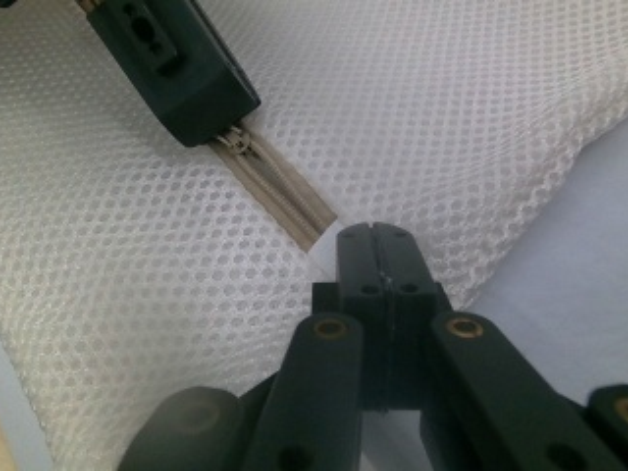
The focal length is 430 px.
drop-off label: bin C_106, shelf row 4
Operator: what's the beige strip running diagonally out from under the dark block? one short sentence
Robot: It's a zipper.
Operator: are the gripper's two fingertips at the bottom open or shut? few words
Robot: Shut, tips together
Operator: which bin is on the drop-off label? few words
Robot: Bin C_106
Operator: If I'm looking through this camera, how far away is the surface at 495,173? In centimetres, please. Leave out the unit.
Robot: 10.1
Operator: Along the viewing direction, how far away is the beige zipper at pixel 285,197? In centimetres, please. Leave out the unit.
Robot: 10.5
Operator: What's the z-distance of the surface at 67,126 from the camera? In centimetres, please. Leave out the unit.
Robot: 12.6
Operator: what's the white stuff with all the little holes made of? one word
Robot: Fabric
